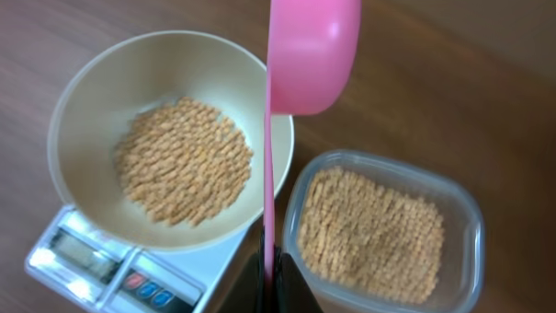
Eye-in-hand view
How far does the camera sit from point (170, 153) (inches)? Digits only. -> 10.1
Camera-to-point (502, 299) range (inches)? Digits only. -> 12.0
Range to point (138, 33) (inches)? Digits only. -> 13.8
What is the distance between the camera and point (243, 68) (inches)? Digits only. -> 9.6
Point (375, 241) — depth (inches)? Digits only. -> 10.9
